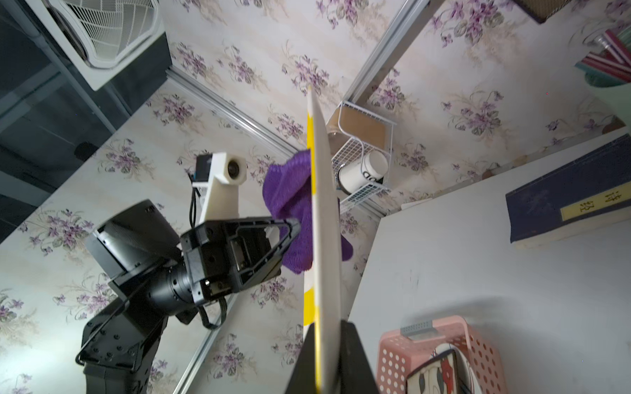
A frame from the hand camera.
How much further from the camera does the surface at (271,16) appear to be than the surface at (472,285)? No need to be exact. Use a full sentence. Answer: The difference in camera distance, the surface at (271,16) minus the surface at (472,285), is 11 centimeters.
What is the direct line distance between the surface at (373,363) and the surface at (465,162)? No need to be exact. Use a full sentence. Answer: The 3D distance between the surface at (373,363) and the surface at (465,162) comes to 55 centimeters.
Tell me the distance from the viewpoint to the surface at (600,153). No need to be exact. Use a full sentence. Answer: Looking through the camera, the surface at (600,153) is about 37 centimeters away.
